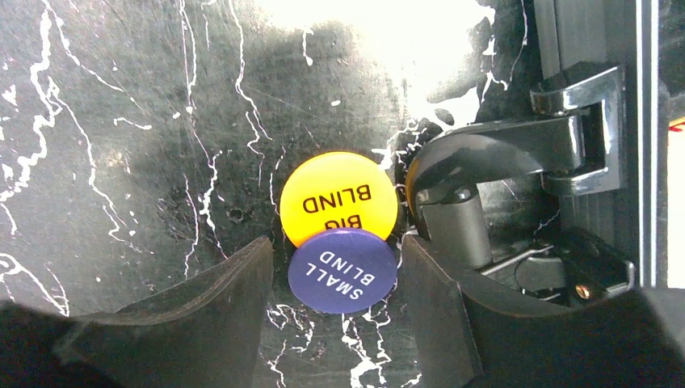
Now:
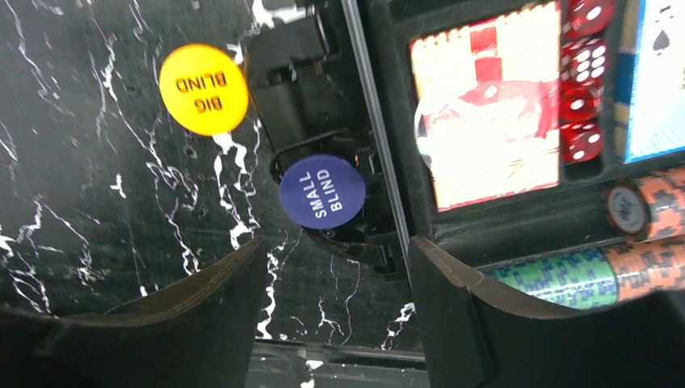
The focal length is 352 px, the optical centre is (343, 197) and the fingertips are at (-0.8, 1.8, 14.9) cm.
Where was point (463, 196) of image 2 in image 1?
out of view
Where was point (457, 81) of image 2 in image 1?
out of view
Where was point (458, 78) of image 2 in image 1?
out of view
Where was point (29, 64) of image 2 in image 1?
[98, 196]
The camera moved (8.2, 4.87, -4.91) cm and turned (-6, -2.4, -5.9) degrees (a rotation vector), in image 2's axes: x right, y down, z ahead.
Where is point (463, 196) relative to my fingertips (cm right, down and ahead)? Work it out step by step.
In image 1: out of view, so can't triangulate
Depth by eye ≈ 19.1 cm
Right of the camera = (x - centre x) * depth / focal length = (463 - 343) * 19.1 / 352 = 6.5 cm
Down from the camera = (y - centre y) * depth / focal length = (196 - 197) * 19.1 / 352 = -0.1 cm
Offset = (right, down, depth) - fingertips = (6.5, -0.1, 19.1) - (-0.8, 1.8, 14.9) = (7.3, -1.9, 4.2) cm
Would the fingertips close on that exact spot? no
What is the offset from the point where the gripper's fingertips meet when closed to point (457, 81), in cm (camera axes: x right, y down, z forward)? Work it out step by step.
In image 1: out of view, so can't triangulate
Depth by eye ≈ 16.0 cm
Right of the camera = (x - centre x) * depth / focal length = (457 - 343) * 16.0 / 352 = 5.2 cm
Down from the camera = (y - centre y) * depth / focal length = (81 - 197) * 16.0 / 352 = -5.3 cm
Offset = (right, down, depth) - fingertips = (5.2, -5.3, 16.0) - (-0.8, 1.8, 14.9) = (6.0, -7.1, 1.1) cm
Would the fingertips close on that exact spot? no
